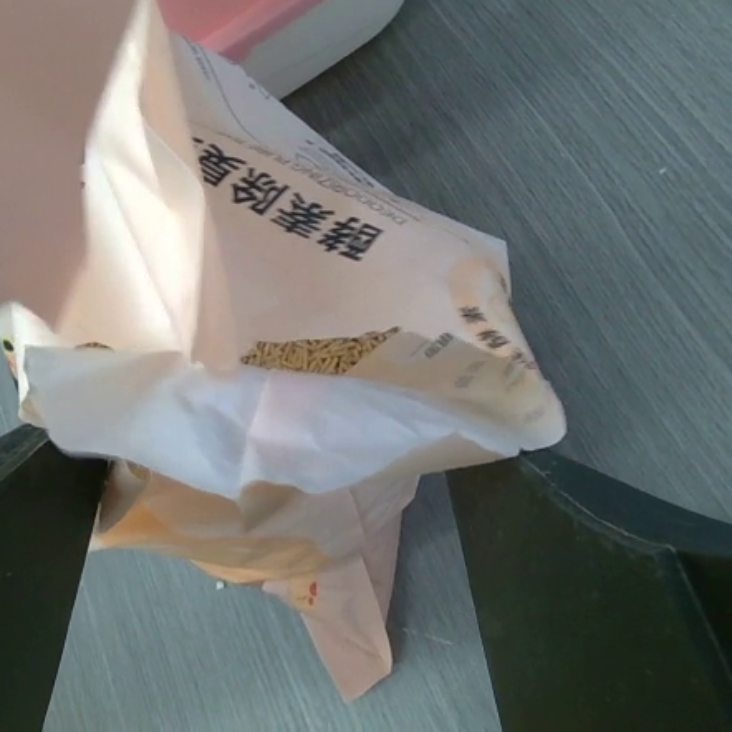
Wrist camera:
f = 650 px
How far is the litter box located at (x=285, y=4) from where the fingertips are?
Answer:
20.4 cm.
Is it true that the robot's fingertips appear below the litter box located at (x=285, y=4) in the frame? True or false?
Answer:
True.
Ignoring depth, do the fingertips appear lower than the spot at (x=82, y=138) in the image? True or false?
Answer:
True.
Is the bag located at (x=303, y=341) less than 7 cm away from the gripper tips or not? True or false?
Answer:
True.
